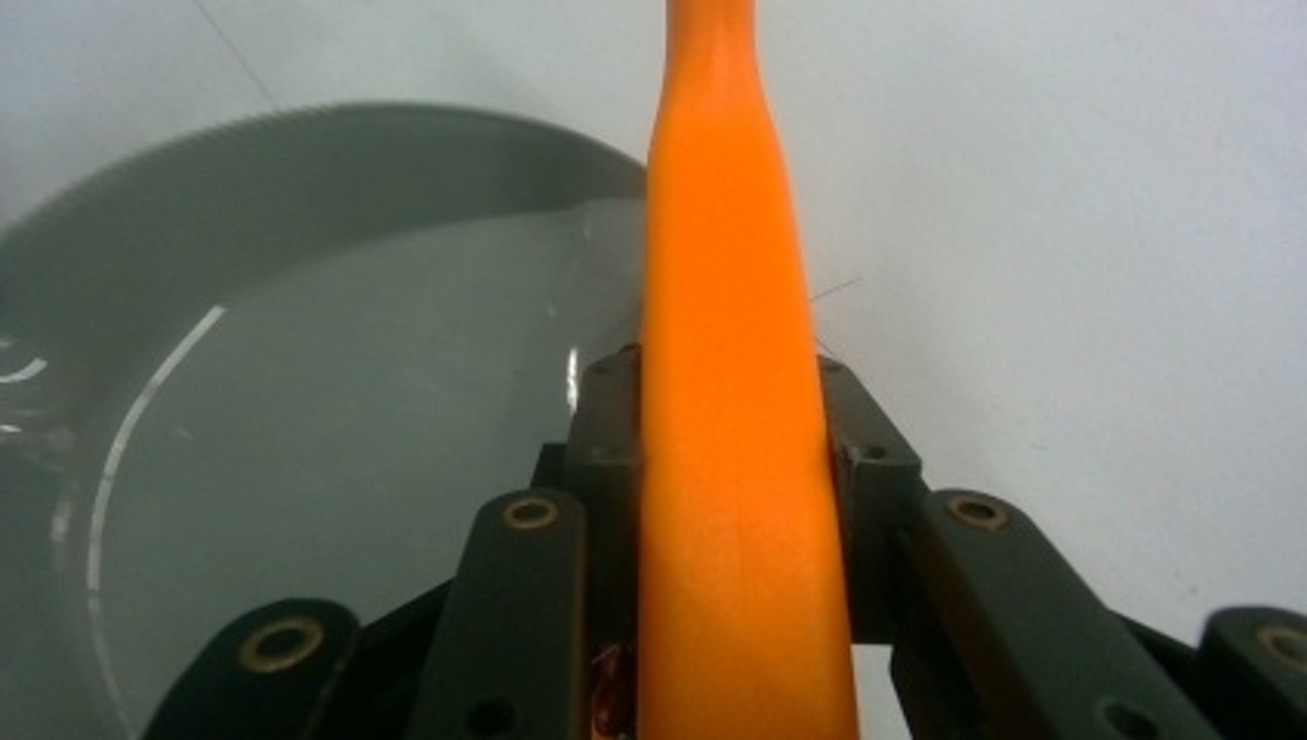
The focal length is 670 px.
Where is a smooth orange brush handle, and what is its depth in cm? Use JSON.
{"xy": [747, 670], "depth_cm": 6.7}
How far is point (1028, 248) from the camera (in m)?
0.180
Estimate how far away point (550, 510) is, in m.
0.072
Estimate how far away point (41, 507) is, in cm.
15.6
